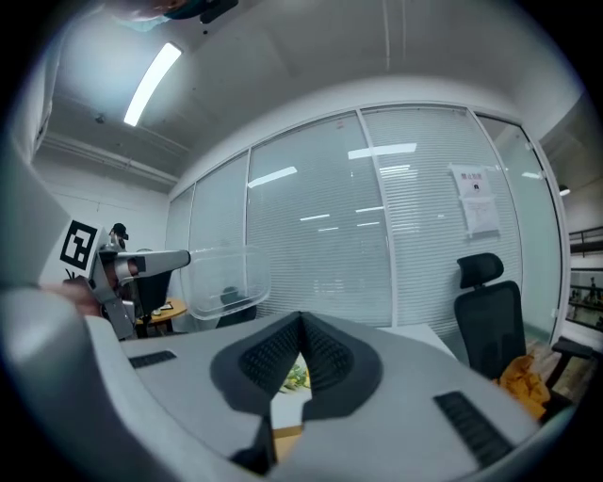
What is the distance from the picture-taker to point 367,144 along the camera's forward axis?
2.845ft

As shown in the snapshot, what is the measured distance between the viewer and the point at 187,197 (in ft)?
5.802

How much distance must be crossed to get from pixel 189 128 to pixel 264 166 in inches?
98.37

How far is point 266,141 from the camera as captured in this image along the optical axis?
1.246 metres

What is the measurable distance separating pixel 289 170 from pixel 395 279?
108.6cm

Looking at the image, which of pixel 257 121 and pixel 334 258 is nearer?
pixel 334 258

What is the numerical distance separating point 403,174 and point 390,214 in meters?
0.296

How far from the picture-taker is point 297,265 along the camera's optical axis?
38.28 inches

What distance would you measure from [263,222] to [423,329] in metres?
1.301

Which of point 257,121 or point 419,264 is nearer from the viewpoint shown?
point 419,264

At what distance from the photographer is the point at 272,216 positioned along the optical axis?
109.5 cm

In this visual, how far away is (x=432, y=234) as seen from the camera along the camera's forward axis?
66.9cm

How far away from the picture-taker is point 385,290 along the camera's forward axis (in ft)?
2.439

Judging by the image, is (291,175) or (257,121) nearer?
(291,175)

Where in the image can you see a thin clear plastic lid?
(221, 278)

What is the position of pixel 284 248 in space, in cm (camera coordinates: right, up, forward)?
(-14.0, -5.1, 102.6)

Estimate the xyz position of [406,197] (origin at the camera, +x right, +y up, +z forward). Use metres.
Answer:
(0.639, 0.272, 0.748)

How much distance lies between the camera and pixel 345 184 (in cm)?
90.7
